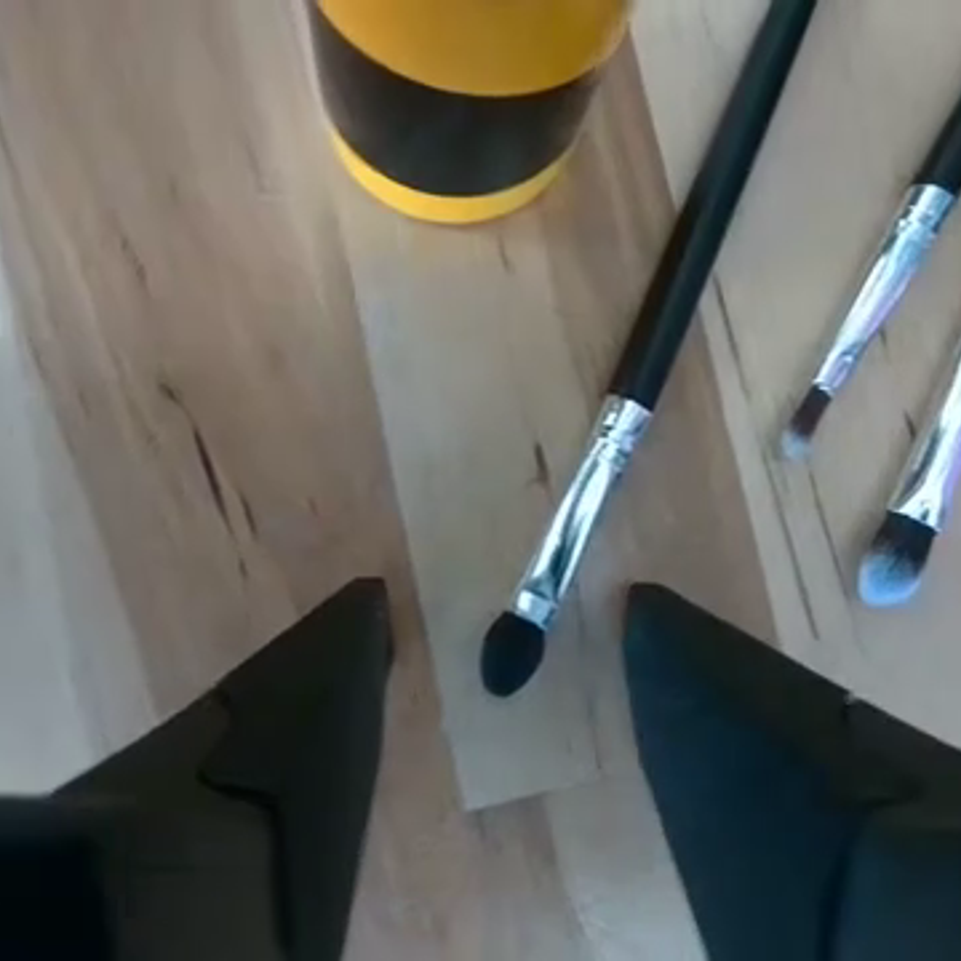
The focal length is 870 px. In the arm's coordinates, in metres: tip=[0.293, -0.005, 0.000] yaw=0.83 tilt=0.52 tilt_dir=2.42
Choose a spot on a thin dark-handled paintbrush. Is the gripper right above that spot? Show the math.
Thin dark-handled paintbrush: pixel (516, 636)
Where the gripper would land: (509, 638)
Offset right in the image ≈ 0.000 m
Offset up in the image ≈ 0.000 m
Image right, in the arm's axes = (cos(yaw), sin(yaw)) = (cos(0.83), sin(0.83)) = (0.675, 0.738)
Image up, in the arm's axes = (-sin(yaw), cos(yaw)) = (-0.738, 0.675)
Move = offset right × image right + offset up × image up = 0.000 × (0.675, 0.738) + 0.000 × (-0.738, 0.675) = (0.000, 0.000) m
Target = tip + move = (0.293, -0.005) + (0.000, 0.000) = (0.293, -0.005) m
Length of the move = √(0.000² + 0.000²) = 0.000 m
Lined up (within 0.02 m)? 0.000 < 0.02, so yes
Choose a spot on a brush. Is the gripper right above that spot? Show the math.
Brush: pixel (890, 572)
Where the gripper would land: (509, 638)
Offset right in the image ≈ 0.047 m
Offset up in the image ≈ 0.008 m
Image right, in the arm's axes = (cos(yaw), sin(yaw)) = (cos(0.83), sin(0.83)) = (0.675, 0.738)
Image up, in the arm's axes = (-sin(yaw), cos(yaw)) = (-0.738, 0.675)
Move = offset right × image right + offset up × image up = 0.047 × (0.675, 0.738) + 0.008 × (-0.738, 0.675) = (0.026, 0.040) m
Target = tip + move = (0.293, -0.005) + (0.026, 0.040) = (0.319, 0.035) m
Length of the move = √(0.026² + 0.040²) = 0.048 m
Lined up (within 0.02 m)? 0.048 ≥ 0.02, so no
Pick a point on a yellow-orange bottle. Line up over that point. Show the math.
Yellow-orange bottle: pixel (457, 78)
Where the gripper would land: (509, 638)
Offset right in the image ≈ -0.008 m
Offset up in the image ≈ 0.048 m
Image right, in the arm's axes = (cos(yaw), sin(yaw)) = (cos(0.83), sin(0.83)) = (0.675, 0.738)
Image up, in the arm's axes = (-sin(yaw), cos(yaw)) = (-0.738, 0.675)
Move = offset right × image right + offset up × image up = -0.008 × (0.675, 0.738) + 0.048 × (-0.738, 0.675) = (-0.041, 0.026) m
Target = tip + move = (0.293, -0.005) + (-0.041, 0.026) = (0.252, 0.021) m
Length of the move = √((-0.041)² + 0.026²) = 0.049 m
Already lined up (within 0.02 m)? 0.049 ≥ 0.02, so no
